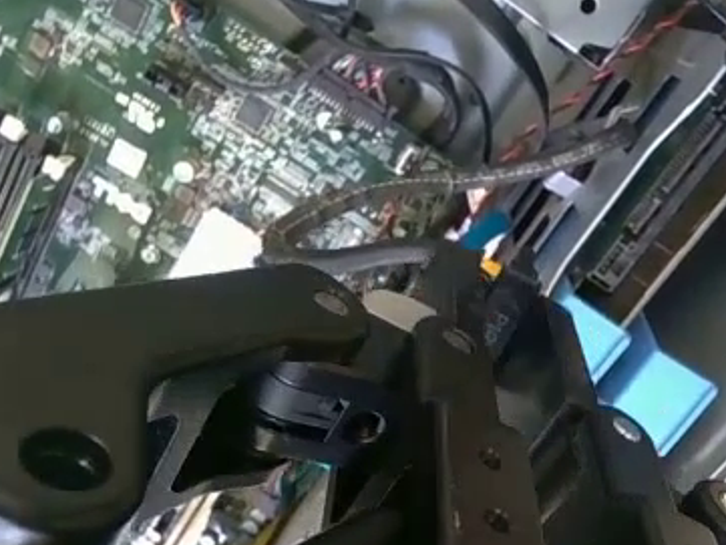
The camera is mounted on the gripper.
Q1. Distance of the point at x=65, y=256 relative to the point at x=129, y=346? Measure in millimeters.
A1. That's roughly 301 mm.

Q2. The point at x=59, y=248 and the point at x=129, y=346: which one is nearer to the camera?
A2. It's the point at x=129, y=346.

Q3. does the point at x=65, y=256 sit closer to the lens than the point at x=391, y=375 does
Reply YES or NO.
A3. NO.

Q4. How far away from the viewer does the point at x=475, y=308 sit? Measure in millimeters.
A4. Looks like 132 mm.

